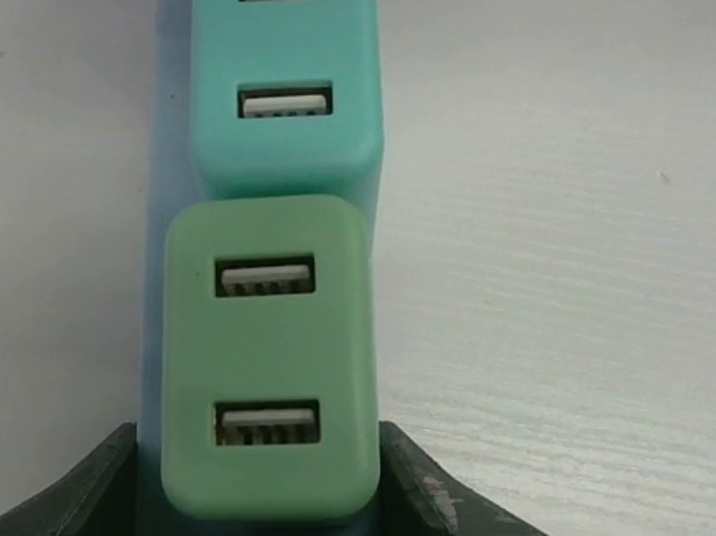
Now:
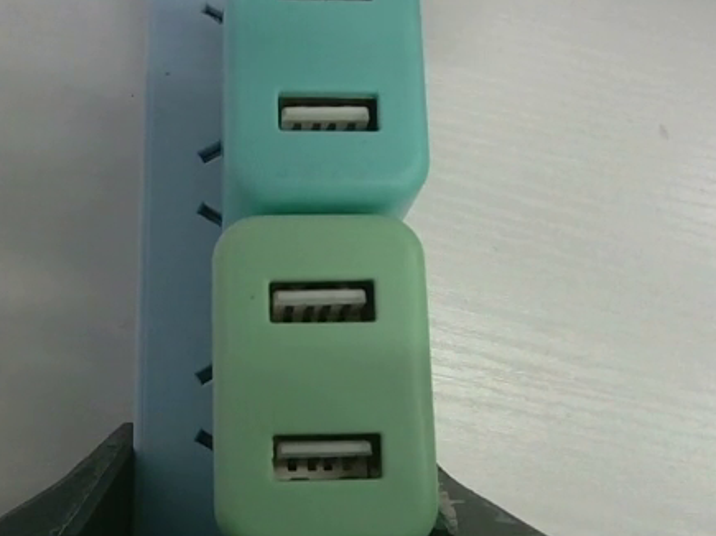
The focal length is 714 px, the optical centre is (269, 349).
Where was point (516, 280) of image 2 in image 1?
[511, 332]
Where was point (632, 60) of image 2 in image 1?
[626, 115]
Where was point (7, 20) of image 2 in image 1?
[37, 135]
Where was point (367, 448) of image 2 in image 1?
moved
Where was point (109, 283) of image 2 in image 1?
[112, 351]
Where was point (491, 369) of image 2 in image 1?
[488, 421]
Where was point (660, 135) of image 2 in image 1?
[662, 183]
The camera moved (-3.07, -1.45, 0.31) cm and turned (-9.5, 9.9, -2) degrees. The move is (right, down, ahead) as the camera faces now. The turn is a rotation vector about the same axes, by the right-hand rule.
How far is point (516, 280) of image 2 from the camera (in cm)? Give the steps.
Match in image 1: (511, 332)
Lens distortion: small
Without the rotation = (511, 332) rotated by (9.5, -9.9, 2) degrees = (385, 221)
Parallax in x = 385 − 516 = -131 px
Pixels from centre = 385 − 269 = 116 px
Depth = (focal length × move right − pixels from centre × move ahead) / parallax = (714 × (-3.07) − 116 × 0.31) / (-131) = (-2191.98 − 35.96) / (-131) = -2227.94 / (-131) = 17.0 cm
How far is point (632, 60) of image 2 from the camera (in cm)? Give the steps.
Match in image 1: (626, 115)
Lens distortion: small
Without the rotation = (626, 115) rotated by (9.5, -9.9, 2) degrees = (510, 8)
Parallax in x = 510 − 632 = -122 px
Pixels from centre = 510 − 269 = 241 px
Depth = (focal length × move right − pixels from centre × move ahead) / parallax = (714 × (-3.07) − 241 × 0.31) / (-122) = (-2191.98 − 74.71) / (-122) = -2266.69 / (-122) = 18.6 cm
